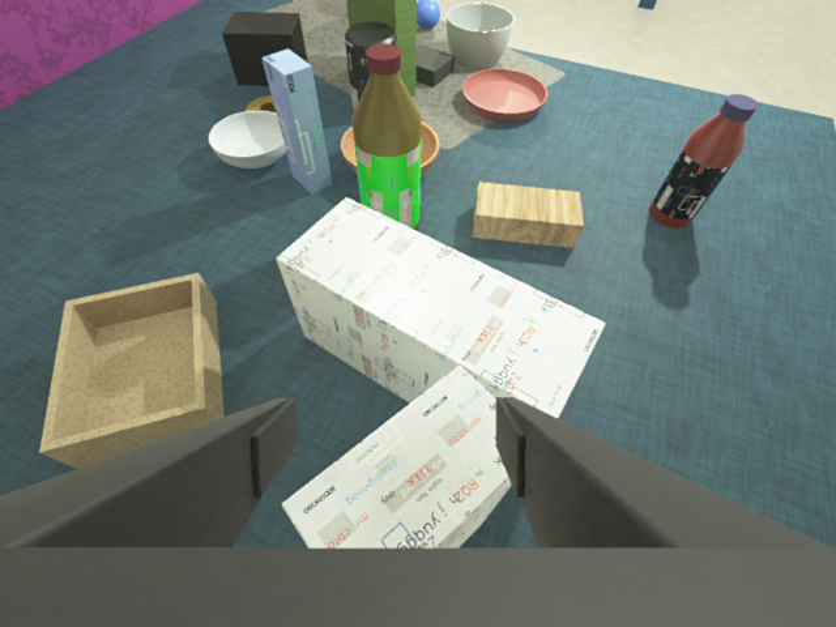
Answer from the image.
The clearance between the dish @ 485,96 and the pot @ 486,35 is 3.5 centimeters.
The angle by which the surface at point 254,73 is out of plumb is 0 deg.
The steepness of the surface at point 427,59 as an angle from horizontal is 0 deg.
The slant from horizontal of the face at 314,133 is 90 deg.
